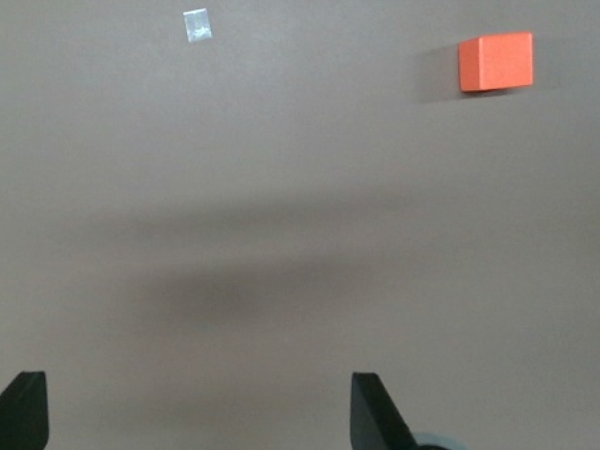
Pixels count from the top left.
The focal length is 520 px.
Which horizontal and vertical shift centers the end effector on the orange cube, in m?
0.258 m to the right, then 0.153 m up
The orange cube: how far in front of the fingers, along the direction the hand points, in m?
~0.334 m
